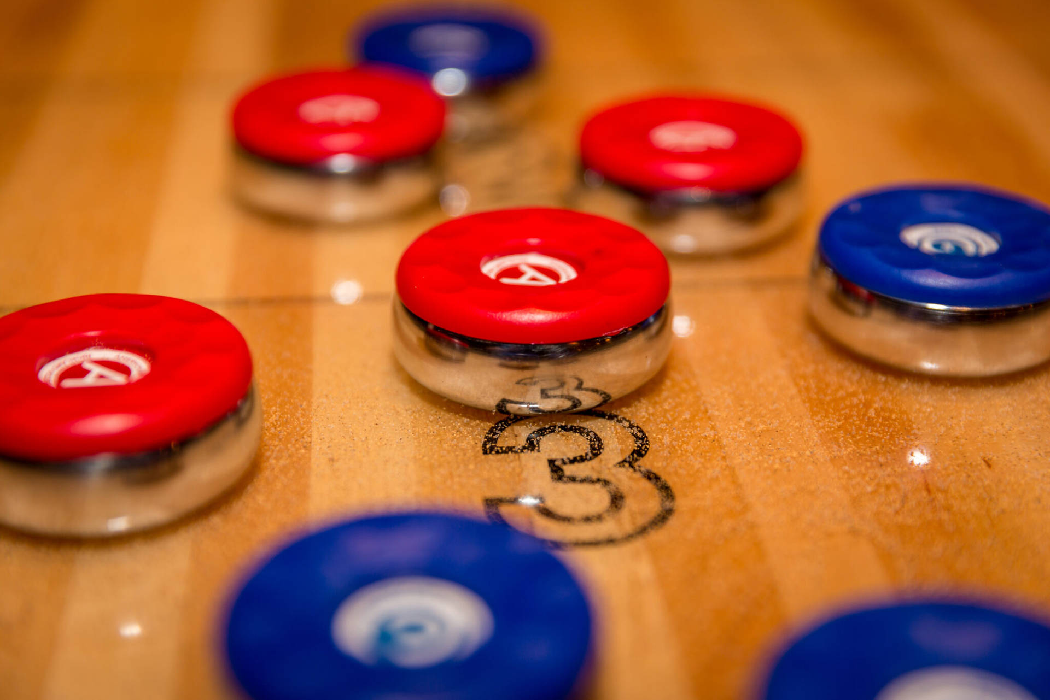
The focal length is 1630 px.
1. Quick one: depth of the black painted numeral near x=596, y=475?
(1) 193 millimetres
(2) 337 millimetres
(2) 337 millimetres
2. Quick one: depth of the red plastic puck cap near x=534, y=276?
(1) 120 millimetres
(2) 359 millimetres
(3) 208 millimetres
(2) 359 millimetres
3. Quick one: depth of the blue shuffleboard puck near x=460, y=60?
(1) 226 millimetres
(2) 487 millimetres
(2) 487 millimetres
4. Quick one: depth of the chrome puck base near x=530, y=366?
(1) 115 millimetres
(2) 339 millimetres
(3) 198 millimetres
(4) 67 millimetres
(2) 339 millimetres
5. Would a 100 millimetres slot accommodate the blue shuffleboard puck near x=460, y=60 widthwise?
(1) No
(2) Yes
(2) Yes
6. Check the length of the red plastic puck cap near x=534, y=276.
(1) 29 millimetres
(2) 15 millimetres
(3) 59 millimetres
(3) 59 millimetres
